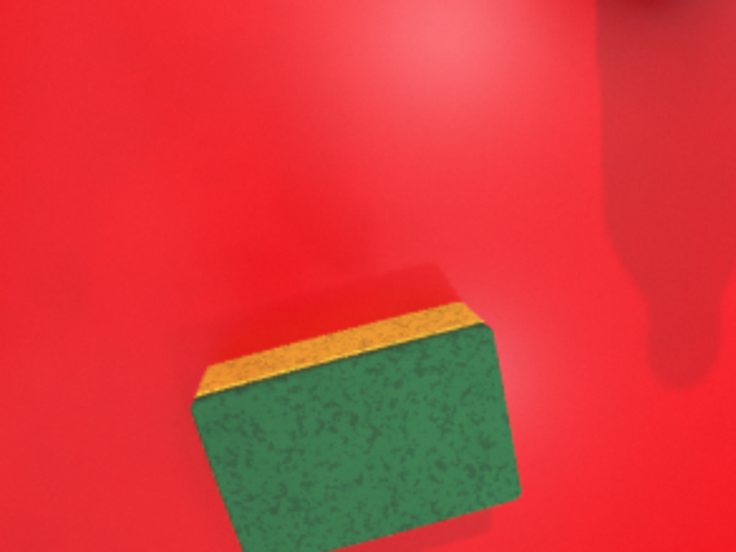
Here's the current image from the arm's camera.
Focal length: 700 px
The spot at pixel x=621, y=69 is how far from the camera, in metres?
0.232 m
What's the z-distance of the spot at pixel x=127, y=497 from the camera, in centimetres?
24.0 cm
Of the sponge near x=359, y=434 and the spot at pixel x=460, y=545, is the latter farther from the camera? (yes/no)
Yes
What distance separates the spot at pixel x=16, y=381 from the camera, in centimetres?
22.9 cm
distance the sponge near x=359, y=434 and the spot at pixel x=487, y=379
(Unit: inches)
1.7 in
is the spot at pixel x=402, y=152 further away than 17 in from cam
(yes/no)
No
